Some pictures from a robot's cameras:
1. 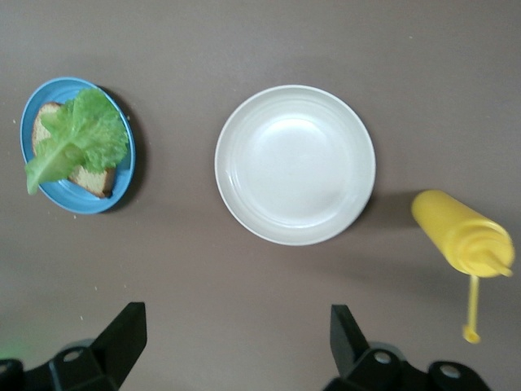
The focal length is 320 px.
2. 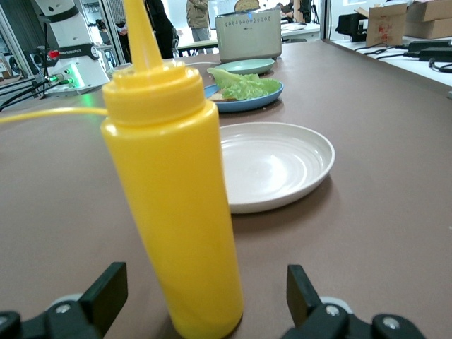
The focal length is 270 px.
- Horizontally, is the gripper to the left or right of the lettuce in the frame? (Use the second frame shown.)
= left
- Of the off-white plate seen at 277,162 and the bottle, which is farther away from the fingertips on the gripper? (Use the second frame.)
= off-white plate
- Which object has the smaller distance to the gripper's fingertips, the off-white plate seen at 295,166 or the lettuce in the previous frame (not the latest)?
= off-white plate
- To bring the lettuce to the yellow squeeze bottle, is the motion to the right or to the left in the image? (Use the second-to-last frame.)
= right
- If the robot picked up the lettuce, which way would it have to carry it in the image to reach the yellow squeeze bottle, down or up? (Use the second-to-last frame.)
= down
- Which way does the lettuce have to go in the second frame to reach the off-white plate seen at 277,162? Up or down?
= down
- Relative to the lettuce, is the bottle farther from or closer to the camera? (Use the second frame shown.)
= closer
